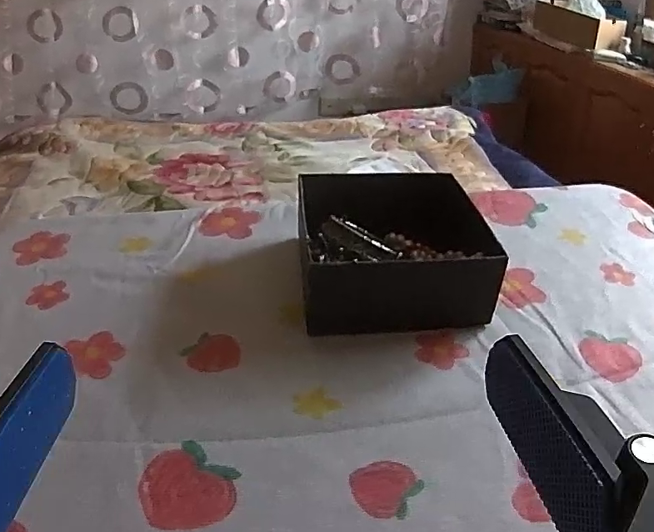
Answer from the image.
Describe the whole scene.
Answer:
An open black box holding beads and a shiny metallic item sits on a white cloth printed with strawberries, flowers and stars. Behind it are a floral fabric and a pale curtain or wall covering with ring patterns, with brown wooden furniture at the right. A blue gripper finger and a black one show at the lower edges.
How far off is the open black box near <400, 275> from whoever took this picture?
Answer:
Roughly 30.7 centimeters.
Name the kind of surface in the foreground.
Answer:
A white cloth with a printed pattern
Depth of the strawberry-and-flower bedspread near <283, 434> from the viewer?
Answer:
Roughly 26.4 centimeters.
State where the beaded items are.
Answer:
The beaded items are inside the open black box.
